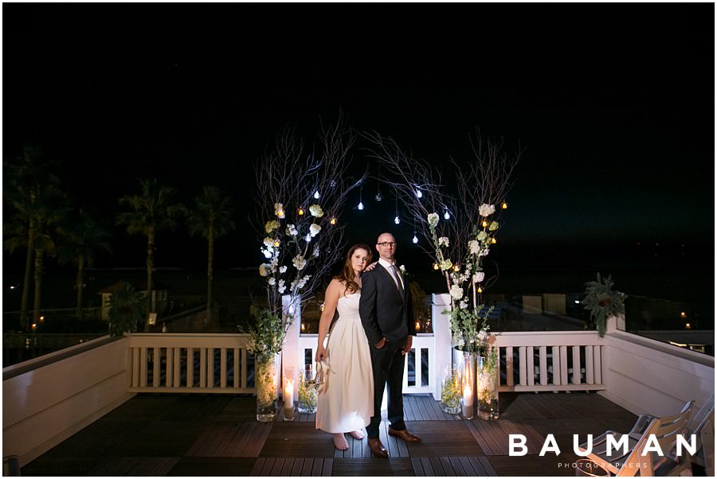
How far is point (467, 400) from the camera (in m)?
4.270
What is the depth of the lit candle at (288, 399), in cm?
432.8
